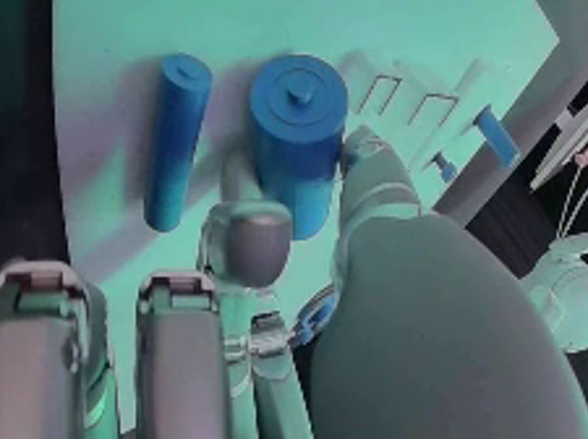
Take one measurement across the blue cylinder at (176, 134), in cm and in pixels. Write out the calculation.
Physical span ≈ 5.0 cm
Edge pixels: (163, 232), (188, 56)
Apparent span = √((188 - 163)² + (232 - 56)²) = 178 px
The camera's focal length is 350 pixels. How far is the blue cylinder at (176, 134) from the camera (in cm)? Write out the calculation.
Distance from the camera = focal length · physical span / apparent span = 350 · 5.0 / 178 = 9.8 cm
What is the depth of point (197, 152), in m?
0.121
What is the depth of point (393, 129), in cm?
17.0
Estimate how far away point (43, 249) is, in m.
0.105
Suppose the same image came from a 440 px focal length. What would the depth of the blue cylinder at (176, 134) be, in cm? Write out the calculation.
Distance from the camera = focal length · physical span / apparent span = 440 · 5.0 / 178 = 12.4 cm
